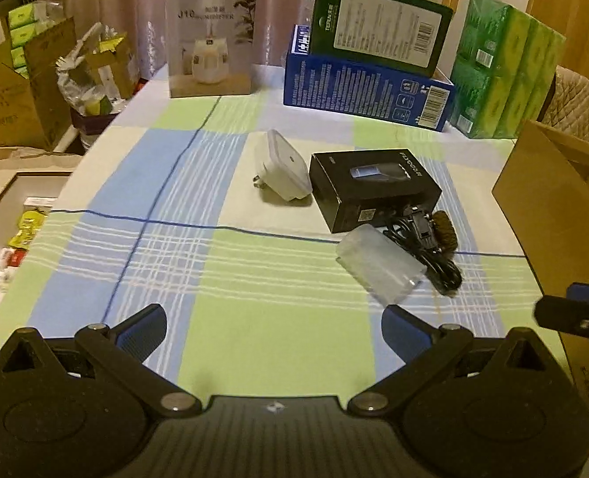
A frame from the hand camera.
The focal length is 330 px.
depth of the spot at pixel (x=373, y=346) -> 25 cm.
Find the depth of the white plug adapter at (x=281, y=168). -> 31 cm.
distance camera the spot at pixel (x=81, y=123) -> 86 cm.
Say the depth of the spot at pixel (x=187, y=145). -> 39 cm.
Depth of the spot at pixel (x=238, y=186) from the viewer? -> 35 cm.
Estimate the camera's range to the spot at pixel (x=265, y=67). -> 59 cm.
